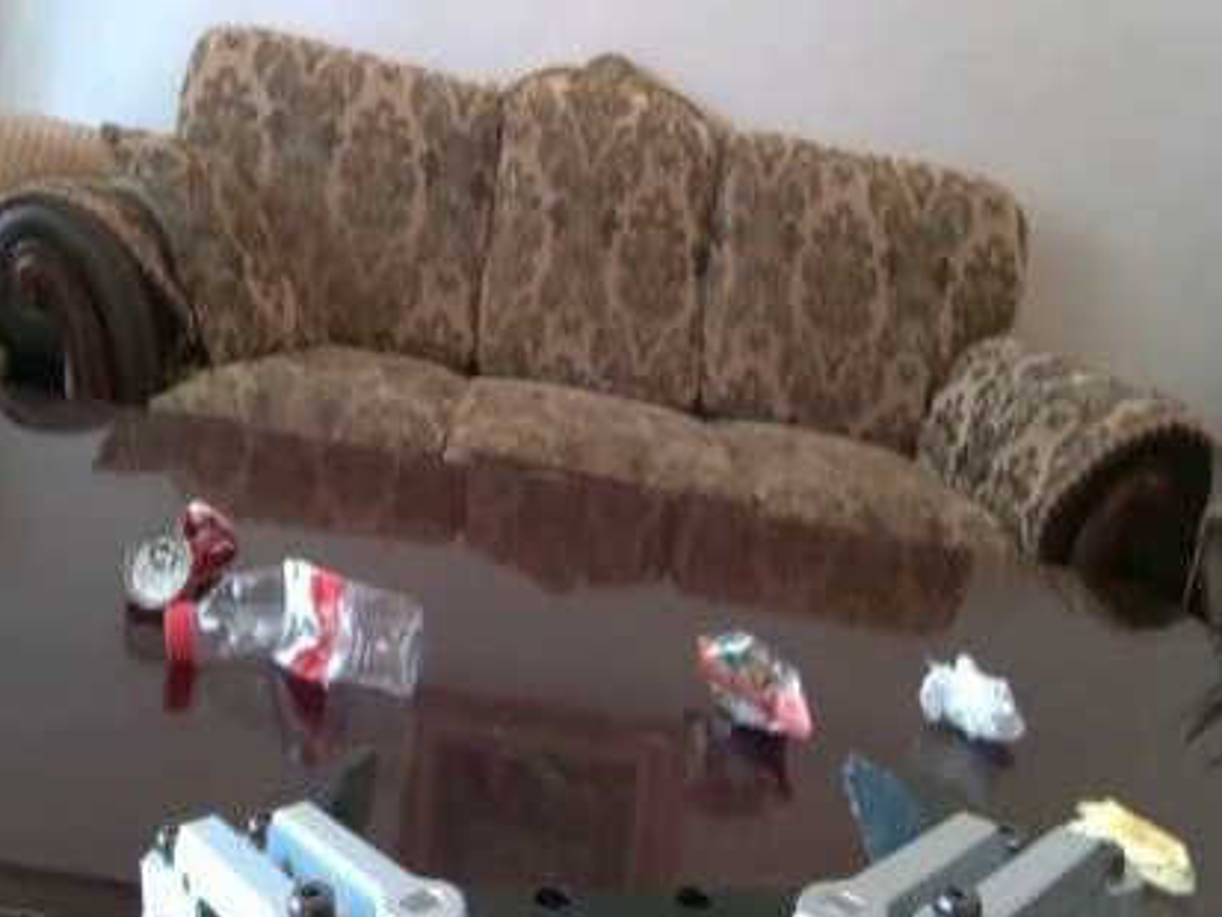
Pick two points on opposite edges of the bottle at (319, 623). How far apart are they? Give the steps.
True size ≈ 18.2 cm
Edge pixels: (190, 603), (421, 640)
Size in pixels = √((421 - 190)² + (640 - 603)²) = 234 px
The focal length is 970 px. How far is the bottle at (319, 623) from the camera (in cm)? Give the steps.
Distance from the camera = focal length × true size / size in pixels = 970 × 18.2 / 234 = 75.4 cm
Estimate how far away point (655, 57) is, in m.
2.505
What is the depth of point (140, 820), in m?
0.556
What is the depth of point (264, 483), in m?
1.131
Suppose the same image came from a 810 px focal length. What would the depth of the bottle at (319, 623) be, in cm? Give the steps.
Distance from the camera = focal length × true size / size in pixels = 810 × 18.2 / 234 = 63.0 cm
